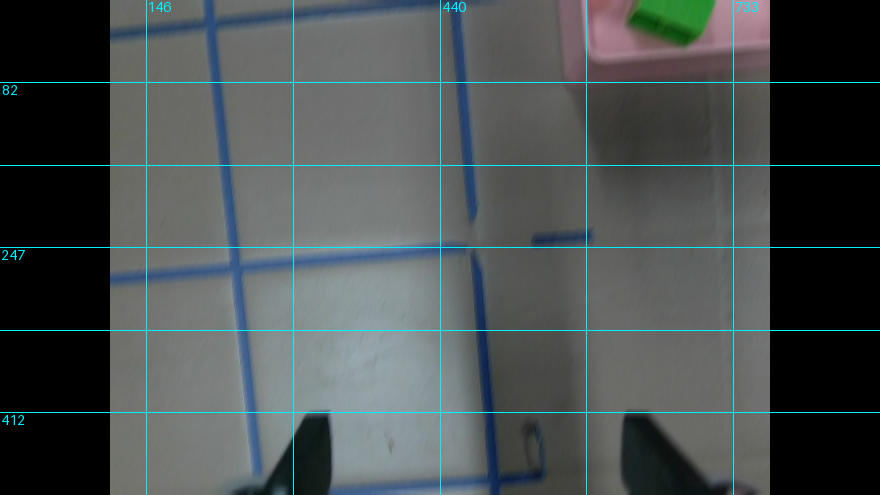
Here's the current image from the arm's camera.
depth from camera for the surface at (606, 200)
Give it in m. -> 0.468
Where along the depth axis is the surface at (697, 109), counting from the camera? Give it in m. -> 0.463
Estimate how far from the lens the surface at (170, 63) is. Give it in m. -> 0.469
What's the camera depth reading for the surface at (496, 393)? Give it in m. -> 0.480
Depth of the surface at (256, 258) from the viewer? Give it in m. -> 0.478
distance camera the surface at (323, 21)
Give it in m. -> 0.463
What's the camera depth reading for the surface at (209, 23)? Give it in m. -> 0.466
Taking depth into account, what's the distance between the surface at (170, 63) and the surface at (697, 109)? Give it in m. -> 0.519
